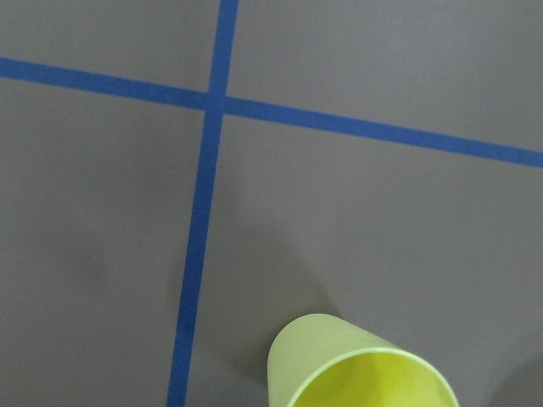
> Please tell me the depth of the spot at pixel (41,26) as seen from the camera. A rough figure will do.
20cm
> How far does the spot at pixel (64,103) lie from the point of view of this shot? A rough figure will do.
20cm
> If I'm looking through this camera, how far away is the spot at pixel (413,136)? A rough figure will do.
23cm
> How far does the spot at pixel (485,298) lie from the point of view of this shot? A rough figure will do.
24cm
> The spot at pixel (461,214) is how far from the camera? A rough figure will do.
24cm
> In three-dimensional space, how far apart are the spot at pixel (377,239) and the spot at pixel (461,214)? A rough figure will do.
6cm
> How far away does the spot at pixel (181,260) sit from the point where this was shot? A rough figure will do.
21cm
